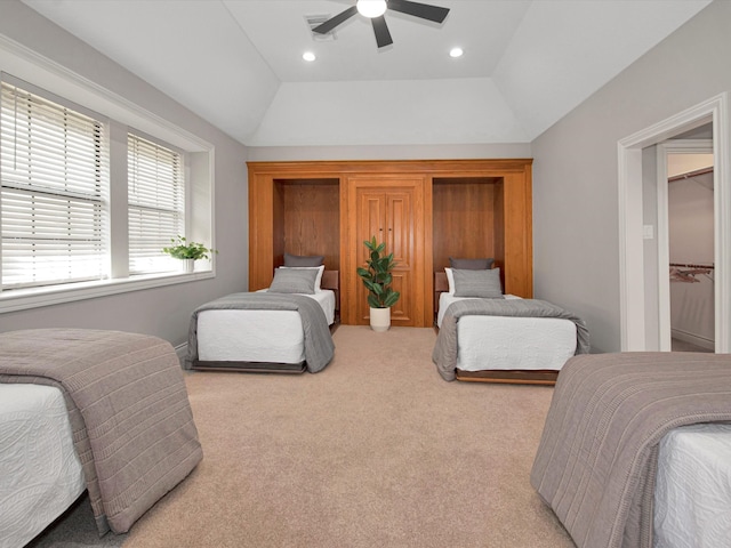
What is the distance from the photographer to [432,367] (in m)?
3.39

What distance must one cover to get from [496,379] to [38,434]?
9.31ft

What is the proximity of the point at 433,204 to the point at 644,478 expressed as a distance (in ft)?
16.0

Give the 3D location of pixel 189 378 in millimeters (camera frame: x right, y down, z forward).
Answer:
(-1547, 916, 3119)

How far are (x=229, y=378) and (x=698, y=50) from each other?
416 centimetres

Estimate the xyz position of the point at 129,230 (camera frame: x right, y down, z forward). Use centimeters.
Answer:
(-223, -42, 337)

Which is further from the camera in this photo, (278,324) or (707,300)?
(707,300)

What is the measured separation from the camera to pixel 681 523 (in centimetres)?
91

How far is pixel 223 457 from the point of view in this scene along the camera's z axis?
189 cm

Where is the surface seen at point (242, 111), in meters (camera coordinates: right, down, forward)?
(-1.51, -2.01, 4.39)

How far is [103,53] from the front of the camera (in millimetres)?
2672

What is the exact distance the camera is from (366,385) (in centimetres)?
295

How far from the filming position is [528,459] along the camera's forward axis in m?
1.87

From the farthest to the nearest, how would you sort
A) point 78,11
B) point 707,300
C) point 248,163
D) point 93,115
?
point 248,163 > point 707,300 > point 93,115 > point 78,11

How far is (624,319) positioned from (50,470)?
3809mm

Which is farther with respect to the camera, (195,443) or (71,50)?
(71,50)

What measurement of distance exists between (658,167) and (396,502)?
3441 mm

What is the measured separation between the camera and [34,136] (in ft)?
8.21

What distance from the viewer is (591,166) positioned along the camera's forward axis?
11.6 feet

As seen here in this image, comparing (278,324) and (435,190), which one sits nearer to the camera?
(278,324)

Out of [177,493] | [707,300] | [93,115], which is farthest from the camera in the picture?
[707,300]

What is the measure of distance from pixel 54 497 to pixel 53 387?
35 cm

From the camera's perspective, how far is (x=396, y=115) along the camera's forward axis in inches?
188
